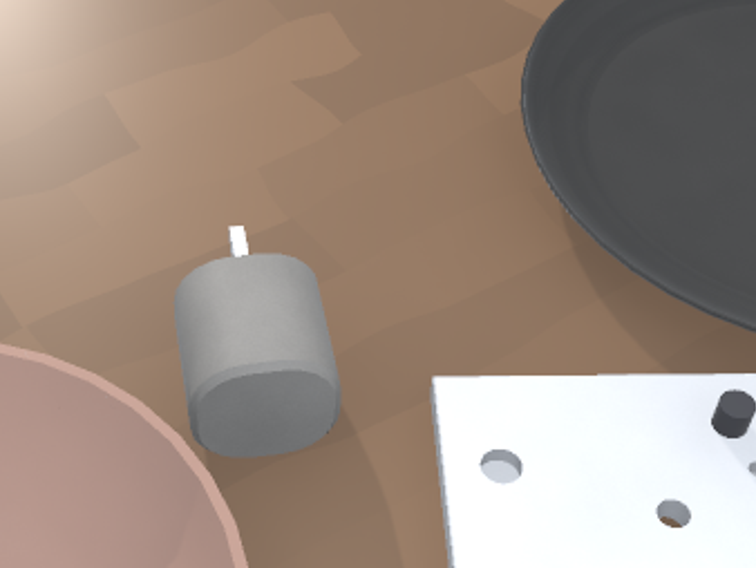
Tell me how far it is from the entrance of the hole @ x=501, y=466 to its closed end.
0.5 cm

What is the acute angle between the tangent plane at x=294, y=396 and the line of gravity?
0 degrees

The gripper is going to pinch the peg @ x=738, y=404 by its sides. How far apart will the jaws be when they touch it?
1.0 cm

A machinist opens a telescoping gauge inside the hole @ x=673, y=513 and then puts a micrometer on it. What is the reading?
0.9 cm

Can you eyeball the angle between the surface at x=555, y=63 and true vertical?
65 degrees

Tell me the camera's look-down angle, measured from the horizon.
48 degrees

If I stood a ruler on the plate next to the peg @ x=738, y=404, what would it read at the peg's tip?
0.9 cm

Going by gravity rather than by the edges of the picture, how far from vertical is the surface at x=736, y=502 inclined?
90 degrees

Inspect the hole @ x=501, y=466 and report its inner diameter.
1.1 cm

